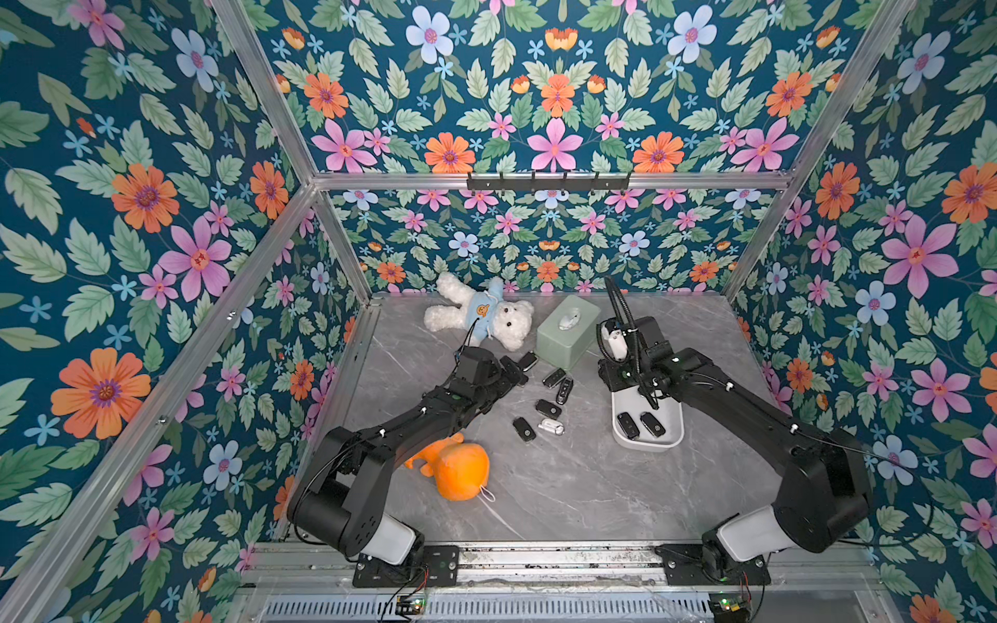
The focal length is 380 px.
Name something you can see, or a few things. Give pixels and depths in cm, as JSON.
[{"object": "black VW key front", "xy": [526, 433], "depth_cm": 91.9}, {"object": "black key near box", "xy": [630, 428], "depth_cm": 92.1}, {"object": "black key", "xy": [650, 421], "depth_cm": 93.7}, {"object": "green tissue box", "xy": [571, 326], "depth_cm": 104.8}, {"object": "white key fob with tag", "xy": [557, 428], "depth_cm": 93.1}, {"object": "black slim Porsche key", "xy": [565, 386], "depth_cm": 99.6}]
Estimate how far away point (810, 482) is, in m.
0.422
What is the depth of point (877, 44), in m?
0.724
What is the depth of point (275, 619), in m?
0.706
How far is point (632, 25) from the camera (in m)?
0.714
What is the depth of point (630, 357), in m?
0.699
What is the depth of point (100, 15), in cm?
51.0
